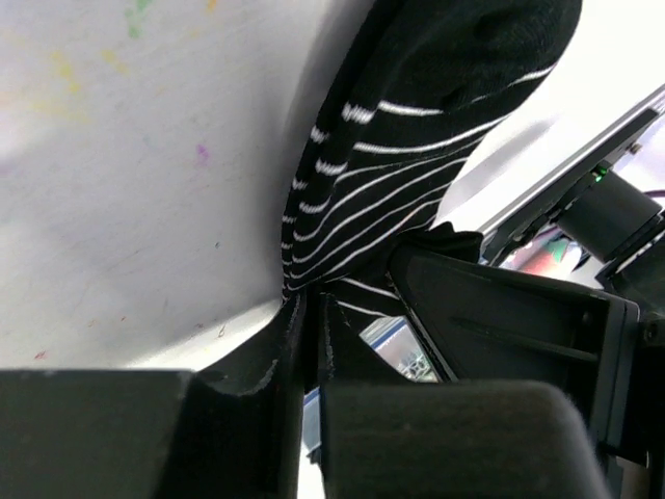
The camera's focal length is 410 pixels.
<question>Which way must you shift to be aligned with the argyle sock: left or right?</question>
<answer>right</answer>
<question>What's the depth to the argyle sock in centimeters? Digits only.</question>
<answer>8.0</answer>
